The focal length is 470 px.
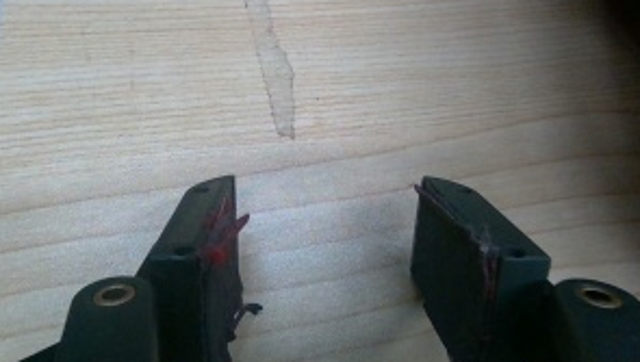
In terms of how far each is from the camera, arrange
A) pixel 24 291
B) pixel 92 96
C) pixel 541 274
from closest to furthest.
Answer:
pixel 541 274, pixel 24 291, pixel 92 96

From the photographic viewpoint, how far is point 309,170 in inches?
5.18

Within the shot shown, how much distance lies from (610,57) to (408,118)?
0.075m

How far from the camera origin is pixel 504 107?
0.150 metres

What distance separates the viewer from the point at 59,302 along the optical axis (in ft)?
0.349

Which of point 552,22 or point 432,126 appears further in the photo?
point 552,22

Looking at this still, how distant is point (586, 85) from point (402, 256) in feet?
0.286

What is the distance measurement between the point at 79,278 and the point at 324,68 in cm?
9.1

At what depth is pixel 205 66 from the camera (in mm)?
140

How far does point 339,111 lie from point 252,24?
0.132ft

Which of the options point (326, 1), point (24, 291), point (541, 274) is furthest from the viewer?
point (326, 1)

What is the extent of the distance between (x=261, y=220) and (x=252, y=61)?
0.051m

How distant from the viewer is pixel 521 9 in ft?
0.555

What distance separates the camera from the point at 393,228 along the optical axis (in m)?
0.128

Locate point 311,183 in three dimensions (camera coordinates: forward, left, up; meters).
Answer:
(0.130, 0.003, -0.001)

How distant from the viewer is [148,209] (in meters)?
0.120

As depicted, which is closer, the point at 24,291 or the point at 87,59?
the point at 24,291

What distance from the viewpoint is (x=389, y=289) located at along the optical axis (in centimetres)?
11.9

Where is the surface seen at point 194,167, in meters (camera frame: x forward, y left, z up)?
(0.127, 0.035, 0.004)

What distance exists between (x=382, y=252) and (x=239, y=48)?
7.5 cm

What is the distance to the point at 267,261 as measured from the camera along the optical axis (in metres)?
0.119

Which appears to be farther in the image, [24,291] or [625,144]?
[625,144]

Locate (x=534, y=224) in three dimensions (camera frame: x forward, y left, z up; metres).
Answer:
(0.133, -0.059, -0.012)
